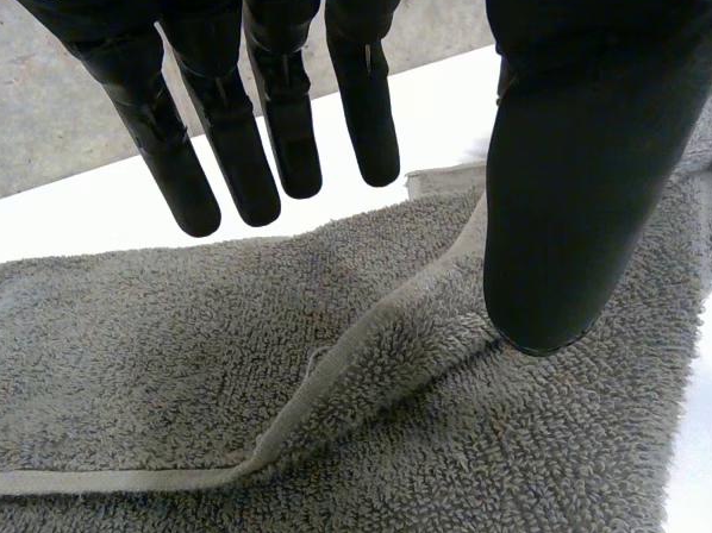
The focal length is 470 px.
What's the camera depth reading for the surface at 63,94 (centimetres)?
58.4 centimetres
Tell me how far into the scene the surface at 17,4 sits, measured from the camera. Report lengths in centimetres.
53.4 centimetres
Estimate, in the real 3D scene, the distance from the surface at 26,187 to the surface at 61,151. Report lengths in centimetres.
6.3 centimetres
In the actual world, the surface at 430,74 is how far from the surface at 450,102 (centimetres)?
16.6 centimetres
